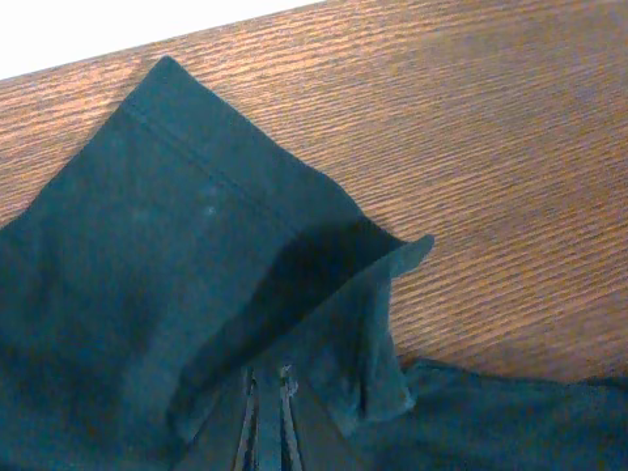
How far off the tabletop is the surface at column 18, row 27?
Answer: 1.8 cm
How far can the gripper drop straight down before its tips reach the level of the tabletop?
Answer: 5.0 cm
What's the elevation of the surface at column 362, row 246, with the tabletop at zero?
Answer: 0.0 cm
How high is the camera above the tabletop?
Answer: 15.0 cm
